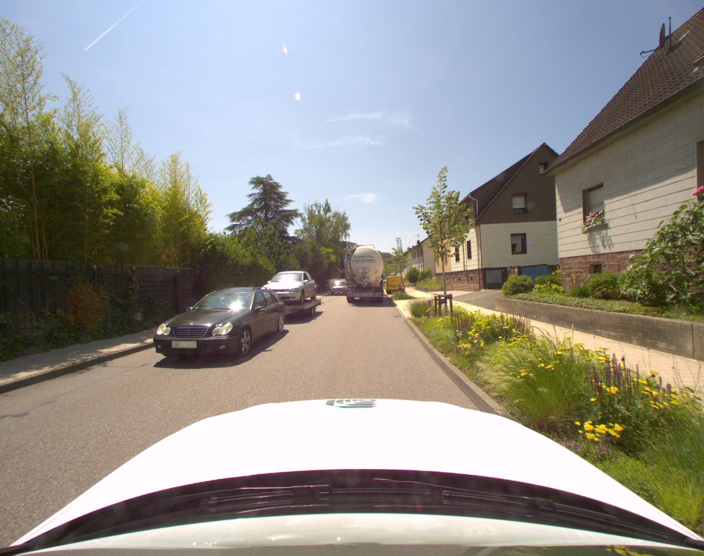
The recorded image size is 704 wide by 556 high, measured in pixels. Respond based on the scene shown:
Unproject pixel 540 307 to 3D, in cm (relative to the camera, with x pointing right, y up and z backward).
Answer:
(575, -89, -952)

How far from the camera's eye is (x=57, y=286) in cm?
710

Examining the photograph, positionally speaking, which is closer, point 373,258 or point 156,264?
point 156,264

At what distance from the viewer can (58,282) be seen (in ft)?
23.4

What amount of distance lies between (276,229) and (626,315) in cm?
3626

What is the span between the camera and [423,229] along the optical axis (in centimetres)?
974

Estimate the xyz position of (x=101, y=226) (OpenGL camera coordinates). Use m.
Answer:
(-6.71, 1.35, -8.17)

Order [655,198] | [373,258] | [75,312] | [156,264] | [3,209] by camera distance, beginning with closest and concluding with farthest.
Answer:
[3,209] < [75,312] < [655,198] < [156,264] < [373,258]

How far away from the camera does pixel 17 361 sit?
5712 mm

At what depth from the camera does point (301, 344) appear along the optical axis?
760cm

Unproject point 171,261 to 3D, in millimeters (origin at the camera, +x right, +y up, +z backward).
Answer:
(-6732, 585, -11360)

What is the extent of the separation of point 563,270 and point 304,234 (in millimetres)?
44675

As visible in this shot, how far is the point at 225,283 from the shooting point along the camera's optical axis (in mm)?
14460

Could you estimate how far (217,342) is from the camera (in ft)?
20.6

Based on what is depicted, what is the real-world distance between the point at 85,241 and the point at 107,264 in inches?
31.3

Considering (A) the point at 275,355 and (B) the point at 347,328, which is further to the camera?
(B) the point at 347,328

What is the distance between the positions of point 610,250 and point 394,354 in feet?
28.8

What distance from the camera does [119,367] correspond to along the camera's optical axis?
5643 mm

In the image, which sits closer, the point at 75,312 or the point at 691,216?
the point at 691,216

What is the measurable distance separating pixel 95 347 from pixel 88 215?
365 cm

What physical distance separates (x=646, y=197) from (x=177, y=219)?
50.2 ft

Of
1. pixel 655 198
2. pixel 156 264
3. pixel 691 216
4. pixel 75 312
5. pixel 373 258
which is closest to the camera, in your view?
pixel 691 216

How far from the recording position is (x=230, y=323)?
6.40m
